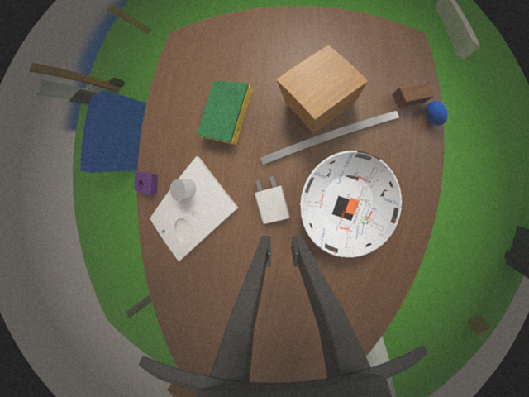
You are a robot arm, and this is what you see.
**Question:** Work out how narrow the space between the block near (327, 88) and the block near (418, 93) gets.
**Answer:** 0.071 m

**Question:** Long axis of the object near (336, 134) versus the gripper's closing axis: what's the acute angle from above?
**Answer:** 21°

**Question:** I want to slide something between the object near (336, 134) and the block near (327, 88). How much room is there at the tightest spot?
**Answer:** 0.005 m

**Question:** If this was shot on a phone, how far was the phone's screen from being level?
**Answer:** 16°

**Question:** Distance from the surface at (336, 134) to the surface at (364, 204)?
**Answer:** 0.107 m

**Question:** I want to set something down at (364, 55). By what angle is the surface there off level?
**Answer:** 0°

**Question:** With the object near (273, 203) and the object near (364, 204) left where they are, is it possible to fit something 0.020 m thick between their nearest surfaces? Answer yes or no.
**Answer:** Yes

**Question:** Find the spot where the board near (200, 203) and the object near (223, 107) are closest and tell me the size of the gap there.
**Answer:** 0.034 m

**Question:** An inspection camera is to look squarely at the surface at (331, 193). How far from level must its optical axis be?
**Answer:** 90°

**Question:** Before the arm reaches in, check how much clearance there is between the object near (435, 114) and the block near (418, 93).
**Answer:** 0.005 m

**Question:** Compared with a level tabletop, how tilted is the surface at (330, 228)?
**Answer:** 49°

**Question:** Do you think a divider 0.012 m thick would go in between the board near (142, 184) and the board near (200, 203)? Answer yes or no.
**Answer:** Yes

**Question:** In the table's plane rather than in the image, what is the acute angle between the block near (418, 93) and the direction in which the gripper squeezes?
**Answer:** 20°

